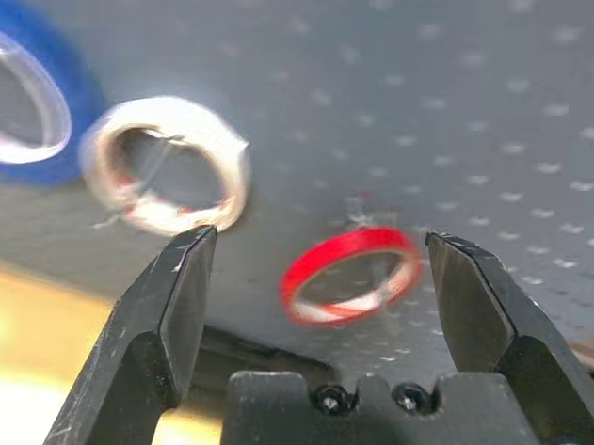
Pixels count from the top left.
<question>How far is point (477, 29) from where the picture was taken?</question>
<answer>From the lens, point (477, 29) is about 6.4 inches away.</answer>
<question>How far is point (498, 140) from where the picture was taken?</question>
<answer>From the lens, point (498, 140) is about 7.9 inches away.</answer>
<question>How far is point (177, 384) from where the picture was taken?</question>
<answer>From the lens, point (177, 384) is about 3.3 inches away.</answer>
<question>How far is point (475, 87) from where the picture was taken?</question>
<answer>From the lens, point (475, 87) is about 7.1 inches away.</answer>
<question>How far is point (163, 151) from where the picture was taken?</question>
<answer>From the lens, point (163, 151) is about 8.5 inches away.</answer>
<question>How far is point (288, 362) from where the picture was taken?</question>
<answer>From the lens, point (288, 362) is about 15.2 inches away.</answer>
